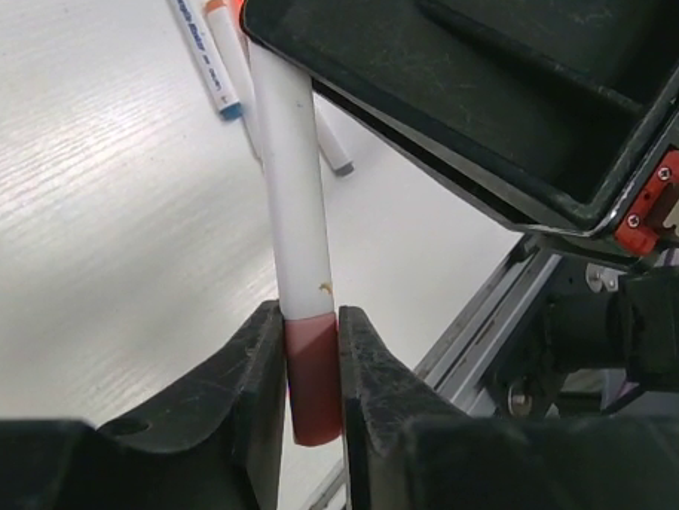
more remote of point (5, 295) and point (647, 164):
point (5, 295)
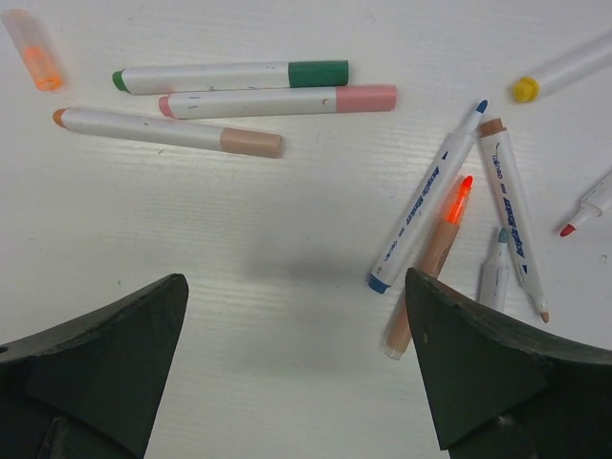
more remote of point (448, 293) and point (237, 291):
point (237, 291)
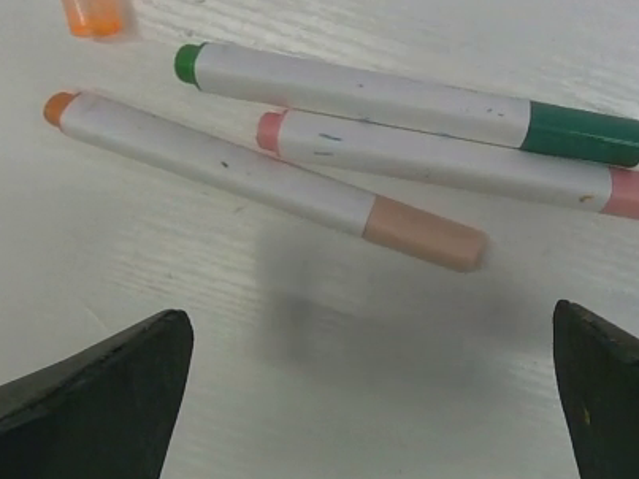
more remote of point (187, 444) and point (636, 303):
point (187, 444)
